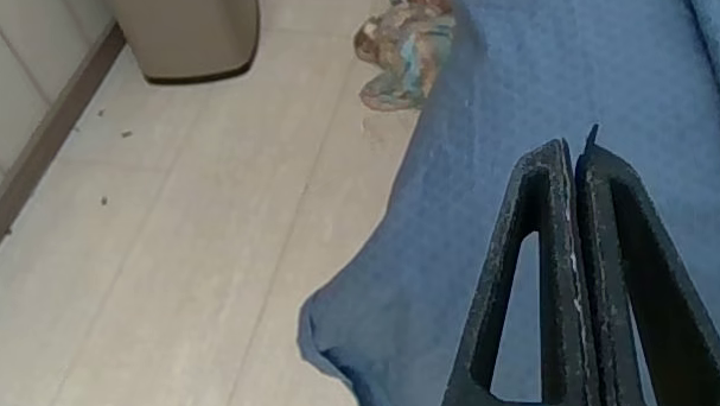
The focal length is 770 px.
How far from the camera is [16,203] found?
116.9 centimetres

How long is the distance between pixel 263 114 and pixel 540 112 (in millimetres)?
900

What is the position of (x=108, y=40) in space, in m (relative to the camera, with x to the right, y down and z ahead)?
(-0.382, -0.254, 1.290)

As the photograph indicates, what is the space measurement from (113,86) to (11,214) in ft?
0.830

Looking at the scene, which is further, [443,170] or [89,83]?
[89,83]

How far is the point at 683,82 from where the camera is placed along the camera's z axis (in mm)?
319

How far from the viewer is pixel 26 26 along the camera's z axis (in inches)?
44.80

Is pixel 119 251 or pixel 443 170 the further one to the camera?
pixel 119 251

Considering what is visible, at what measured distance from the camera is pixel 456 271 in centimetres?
32.6

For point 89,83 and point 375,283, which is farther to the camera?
point 89,83

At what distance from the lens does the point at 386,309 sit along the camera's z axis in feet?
1.181

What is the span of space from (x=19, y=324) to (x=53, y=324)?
0.152 ft

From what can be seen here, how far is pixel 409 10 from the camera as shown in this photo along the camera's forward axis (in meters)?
1.240

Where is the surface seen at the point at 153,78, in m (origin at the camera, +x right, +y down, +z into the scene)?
(-0.309, -0.192, 1.263)

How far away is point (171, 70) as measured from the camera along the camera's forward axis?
4.046 ft

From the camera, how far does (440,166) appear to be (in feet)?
1.138

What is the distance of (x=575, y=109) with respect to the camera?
0.329 metres

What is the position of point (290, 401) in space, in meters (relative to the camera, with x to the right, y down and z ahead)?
(-0.077, 0.236, 0.946)

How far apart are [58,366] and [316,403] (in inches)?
12.95

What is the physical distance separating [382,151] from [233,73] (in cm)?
28.8

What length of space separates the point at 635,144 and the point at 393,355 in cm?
16.6
